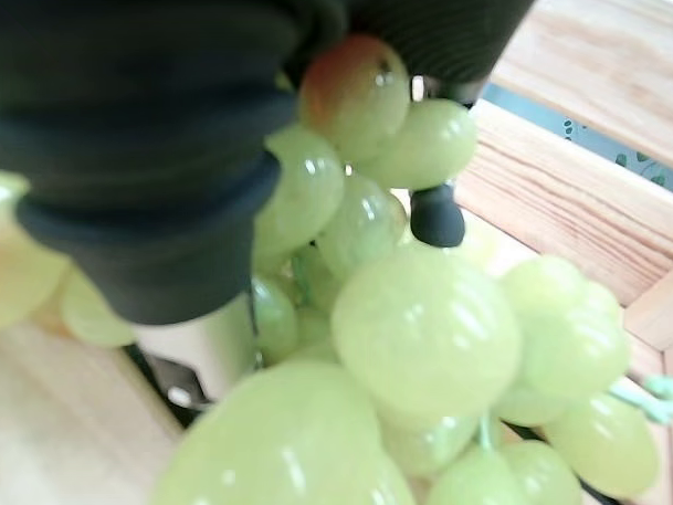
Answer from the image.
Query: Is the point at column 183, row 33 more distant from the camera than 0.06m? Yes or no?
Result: no
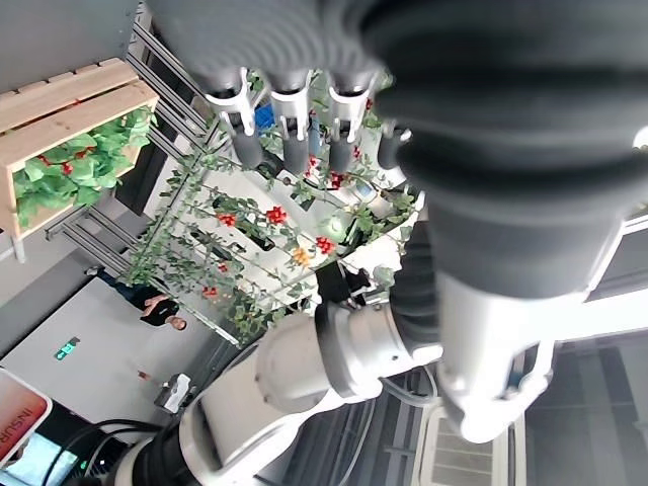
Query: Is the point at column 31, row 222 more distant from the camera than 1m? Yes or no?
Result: no
